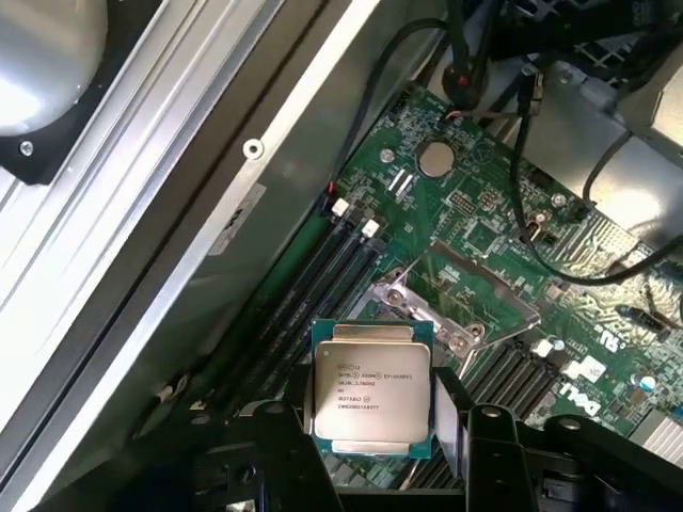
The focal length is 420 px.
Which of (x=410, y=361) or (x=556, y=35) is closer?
(x=410, y=361)

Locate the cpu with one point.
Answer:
[371,385]

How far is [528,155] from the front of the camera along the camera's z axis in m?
0.252

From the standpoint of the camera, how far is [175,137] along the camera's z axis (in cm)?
28.1

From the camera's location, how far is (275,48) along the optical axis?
0.097 m

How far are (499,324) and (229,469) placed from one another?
192 millimetres

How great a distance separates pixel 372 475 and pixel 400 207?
0.540 ft

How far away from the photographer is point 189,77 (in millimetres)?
277

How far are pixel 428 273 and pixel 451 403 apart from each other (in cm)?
13.7

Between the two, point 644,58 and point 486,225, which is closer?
point 644,58

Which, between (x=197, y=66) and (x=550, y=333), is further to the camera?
(x=197, y=66)

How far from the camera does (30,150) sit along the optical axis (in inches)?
10.89

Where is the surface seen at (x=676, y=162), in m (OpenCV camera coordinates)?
(0.135, -0.040, 0.167)

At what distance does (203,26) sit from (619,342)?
0.324 metres

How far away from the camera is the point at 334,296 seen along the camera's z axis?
251 millimetres

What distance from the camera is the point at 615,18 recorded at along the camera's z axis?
183 millimetres

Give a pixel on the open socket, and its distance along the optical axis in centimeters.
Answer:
(458, 294), 24.7 centimeters

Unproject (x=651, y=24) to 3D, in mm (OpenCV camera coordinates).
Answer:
(128, -98, 171)

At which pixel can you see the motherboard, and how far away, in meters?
(481, 212), 0.244 meters

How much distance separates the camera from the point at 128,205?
287mm
